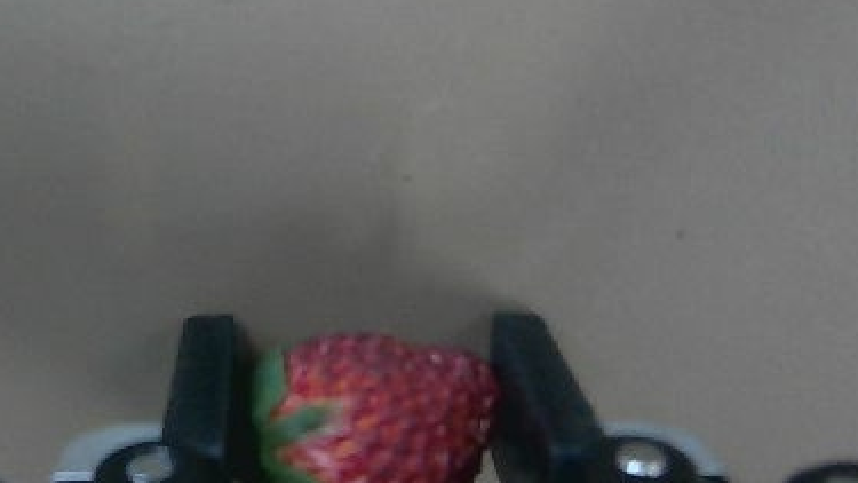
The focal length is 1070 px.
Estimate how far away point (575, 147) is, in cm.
14.0
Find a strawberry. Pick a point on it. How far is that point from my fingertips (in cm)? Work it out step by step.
Where the fingertips would meet: at (365, 390), depth ≈ 15.9 cm
Strawberry: at (374, 422), depth ≈ 12.9 cm
Ahead = object depth − fingertip depth = 12.9 − 15.9 = -3.0 cm
Right of the fingertips ≈ -0.1 cm
Down from the fingertips ≈ -0.4 cm
Straight-line distance = √(ahead² + right² + down²) = √((-3.0)² + (-0.1)² + (-0.4)²) = 3.0 cm
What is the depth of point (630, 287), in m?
0.15
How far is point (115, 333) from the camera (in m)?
0.15
